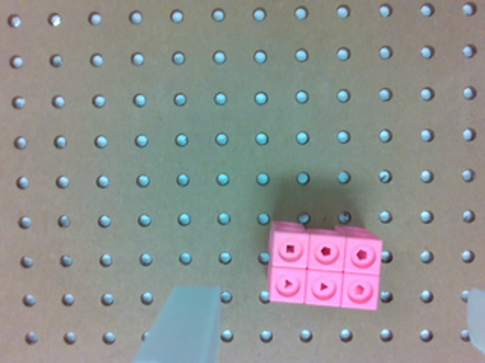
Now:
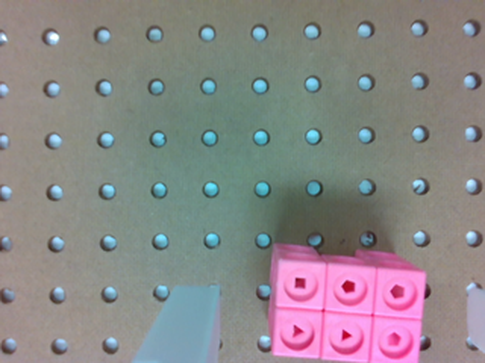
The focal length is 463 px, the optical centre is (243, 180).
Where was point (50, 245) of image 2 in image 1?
[100, 222]
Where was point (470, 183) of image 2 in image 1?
[424, 174]
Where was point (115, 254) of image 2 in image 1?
[150, 229]
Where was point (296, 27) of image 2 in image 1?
[289, 52]
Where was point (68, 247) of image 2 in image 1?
[114, 223]
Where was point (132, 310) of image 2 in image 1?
[163, 272]
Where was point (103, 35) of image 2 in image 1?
[138, 59]
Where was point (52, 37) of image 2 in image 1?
[97, 59]
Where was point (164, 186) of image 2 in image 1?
[186, 177]
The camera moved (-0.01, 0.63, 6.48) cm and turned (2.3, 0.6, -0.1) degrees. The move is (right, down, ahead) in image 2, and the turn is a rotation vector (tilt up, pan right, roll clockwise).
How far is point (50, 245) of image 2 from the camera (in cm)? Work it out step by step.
Match in image 1: (100, 222)
Lens distortion: small
Without the rotation = (100, 222) rotated by (-2.3, -0.6, 0.1) degrees = (94, 241)
Parallax in x = 94 - 50 = 44 px
Pixels from centre = 94 - 243 = -149 px
Depth = (focal length × move right - pixels from centre × move ahead) / parallax = (463 × (-0.01) - (-149) × 6.48) / 44 = (-4.63 - (-965.52)) / 44 = 960.89 / 44 = 21.8 cm
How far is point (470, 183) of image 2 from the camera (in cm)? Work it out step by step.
Match in image 1: (424, 174)
Lens distortion: small
Without the rotation = (424, 174) rotated by (-2.3, -0.6, 0.1) degrees = (418, 193)
Parallax in x = 418 - 470 = -52 px
Pixels from centre = 418 - 243 = 175 px
Depth = (focal length × move right - pixels from centre × move ahead) / parallax = (463 × (-0.01) - 175 × 6.48) / (-52) = (-4.63 - 1134) / (-52) = -1138.63 / (-52) = 21.9 cm
